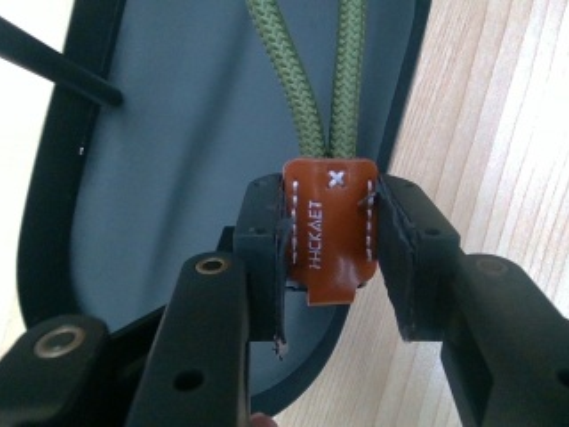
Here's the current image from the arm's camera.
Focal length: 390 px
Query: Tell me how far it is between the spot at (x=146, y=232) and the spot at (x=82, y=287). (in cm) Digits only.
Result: 4.5
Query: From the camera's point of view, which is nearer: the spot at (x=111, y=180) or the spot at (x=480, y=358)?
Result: spot at (x=480, y=358)
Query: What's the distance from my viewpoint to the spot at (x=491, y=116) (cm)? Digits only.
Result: 19.4
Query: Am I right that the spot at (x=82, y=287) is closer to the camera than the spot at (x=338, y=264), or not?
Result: No
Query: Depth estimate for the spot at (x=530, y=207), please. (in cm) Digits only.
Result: 19.4
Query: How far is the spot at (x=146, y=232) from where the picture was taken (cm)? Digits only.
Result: 20.7
